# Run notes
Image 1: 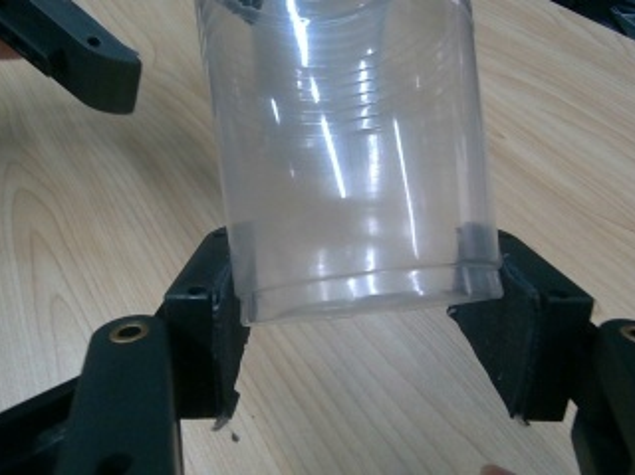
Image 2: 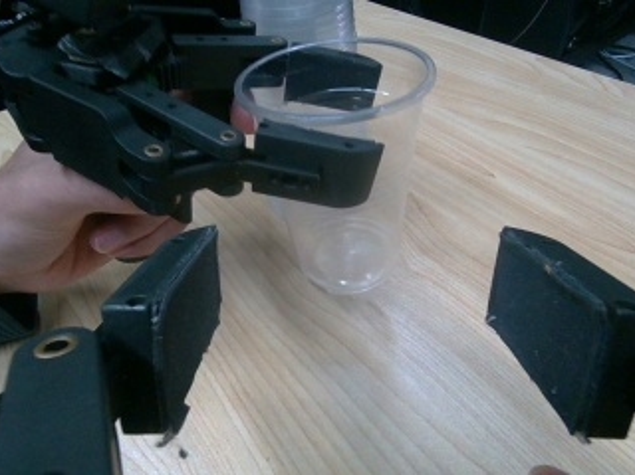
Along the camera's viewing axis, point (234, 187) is 140 mm out.
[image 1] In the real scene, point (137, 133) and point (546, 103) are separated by 290 mm, point to point.
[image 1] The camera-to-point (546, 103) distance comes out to 314 mm.
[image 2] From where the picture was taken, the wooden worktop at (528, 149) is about 326 mm away.
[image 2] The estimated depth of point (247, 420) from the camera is 198 mm.
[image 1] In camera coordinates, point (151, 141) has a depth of 285 mm.
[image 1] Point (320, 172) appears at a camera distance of 73 mm.
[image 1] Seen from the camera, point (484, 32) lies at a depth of 374 mm.
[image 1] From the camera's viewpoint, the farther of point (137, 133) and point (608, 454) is point (137, 133).
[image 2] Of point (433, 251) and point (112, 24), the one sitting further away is point (433, 251).
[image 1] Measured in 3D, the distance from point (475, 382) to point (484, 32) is 313 mm.
